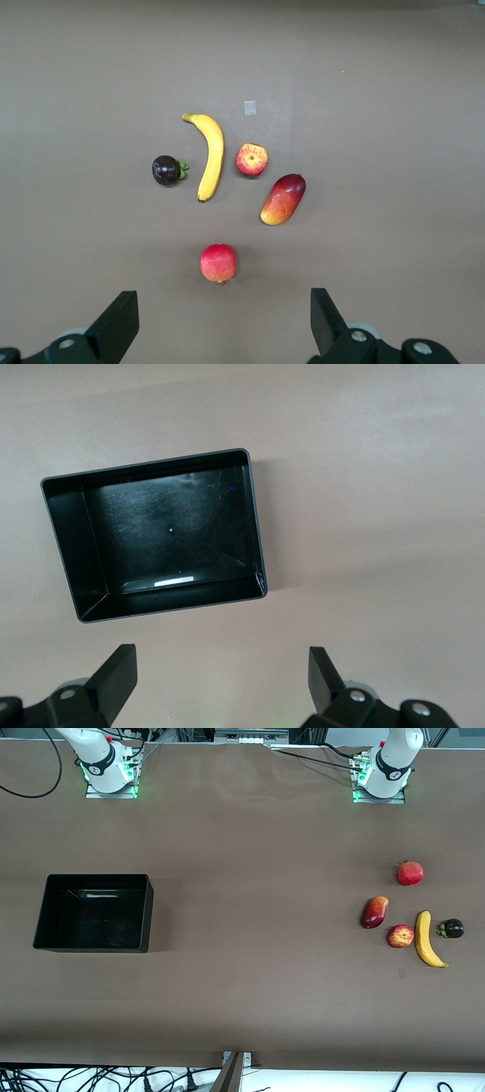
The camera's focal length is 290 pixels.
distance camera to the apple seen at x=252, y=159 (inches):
22.9
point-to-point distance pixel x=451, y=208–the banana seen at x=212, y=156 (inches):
21.3
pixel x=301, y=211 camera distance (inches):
25.6
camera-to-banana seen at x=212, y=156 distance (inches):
23.9
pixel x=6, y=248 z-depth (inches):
25.6
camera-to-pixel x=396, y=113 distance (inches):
25.1
